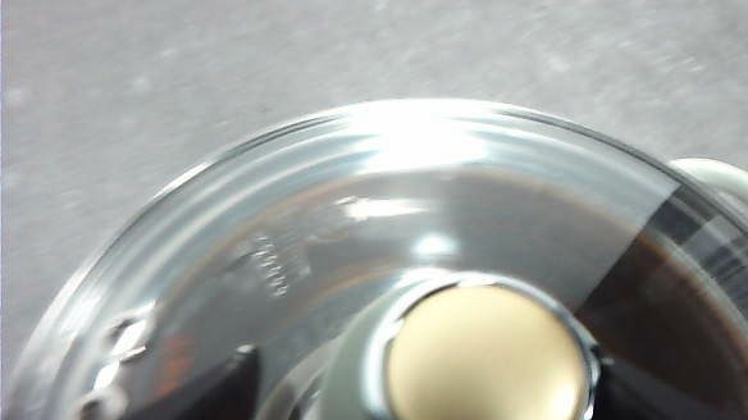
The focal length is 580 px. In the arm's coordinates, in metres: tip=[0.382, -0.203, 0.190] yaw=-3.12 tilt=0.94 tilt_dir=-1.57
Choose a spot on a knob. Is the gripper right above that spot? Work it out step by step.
Knob: at (487, 382)
Where the gripper would land: (419, 364)
Gap right in the image ≈ 0.013 m
Gap up in the image ≈ -0.011 m
Image right, in the arm's axes = (cos(yaw), sin(yaw)) = (cos(-3.12), sin(-3.12)) = (-1.000, -0.022)
Image up, in the arm's axes = (-sin(yaw), cos(yaw)) = (0.022, -1.000)
Move = gap right × image right + gap up × image up = 0.013 × (-1.000, -0.022) + (-0.011) × (0.022, -1.000) = (-0.013, 0.011) m
Target = tip + move = (0.382, -0.203) + (-0.013, 0.011) = (0.369, -0.192) m
Distance to move = √((-0.013)² + 0.011²) = 0.017 m
Lined up (within 0.02 m)? 0.017 < 0.02, so yes
